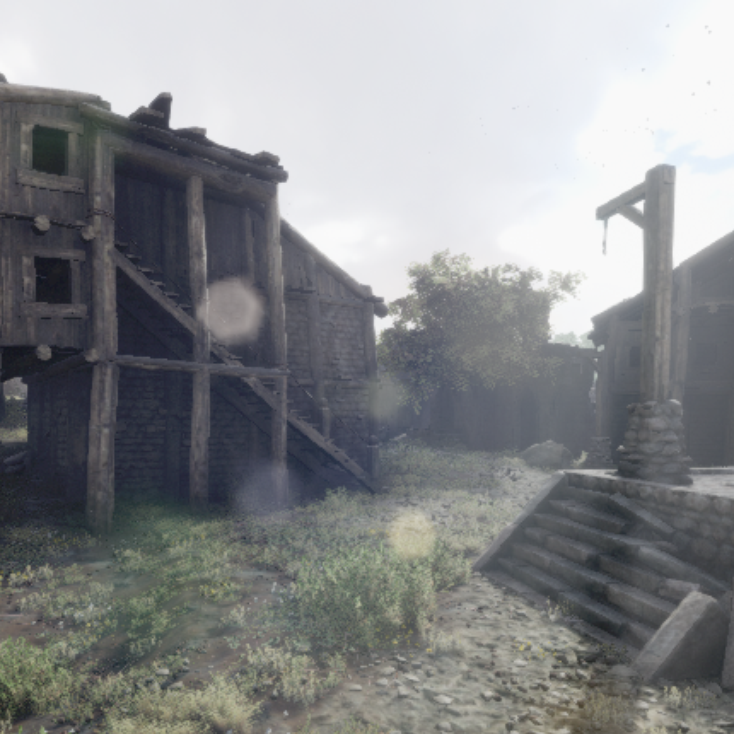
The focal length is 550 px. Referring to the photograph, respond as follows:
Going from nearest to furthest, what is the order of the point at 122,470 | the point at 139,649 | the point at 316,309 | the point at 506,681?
the point at 506,681
the point at 139,649
the point at 122,470
the point at 316,309

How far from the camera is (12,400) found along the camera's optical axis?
2882cm

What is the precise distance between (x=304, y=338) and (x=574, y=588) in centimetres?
1295

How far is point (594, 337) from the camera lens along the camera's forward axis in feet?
91.1

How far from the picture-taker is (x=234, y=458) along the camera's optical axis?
16.4 metres

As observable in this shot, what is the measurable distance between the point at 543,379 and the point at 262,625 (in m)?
30.5

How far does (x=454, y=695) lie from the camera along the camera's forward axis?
4666 mm

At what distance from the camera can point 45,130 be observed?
12445 mm

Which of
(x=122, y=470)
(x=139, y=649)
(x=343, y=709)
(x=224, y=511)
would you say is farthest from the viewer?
(x=122, y=470)

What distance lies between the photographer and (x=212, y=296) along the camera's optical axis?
1654 centimetres

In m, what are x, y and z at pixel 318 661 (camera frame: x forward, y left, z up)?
(5.27, 0.51, -3.05)

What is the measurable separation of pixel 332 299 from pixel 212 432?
6353 mm

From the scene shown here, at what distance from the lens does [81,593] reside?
834cm

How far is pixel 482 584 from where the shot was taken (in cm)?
795

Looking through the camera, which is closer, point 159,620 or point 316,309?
point 159,620

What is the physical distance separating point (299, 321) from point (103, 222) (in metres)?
7.16

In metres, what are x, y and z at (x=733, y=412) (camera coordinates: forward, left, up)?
(22.87, -14.65, -1.98)

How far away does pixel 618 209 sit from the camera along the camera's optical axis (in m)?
9.90

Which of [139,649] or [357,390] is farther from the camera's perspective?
[357,390]

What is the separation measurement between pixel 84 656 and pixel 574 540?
23.0ft

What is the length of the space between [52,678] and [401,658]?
3749 mm

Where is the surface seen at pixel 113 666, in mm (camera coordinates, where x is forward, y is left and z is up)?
(6227, 3181, -3749)
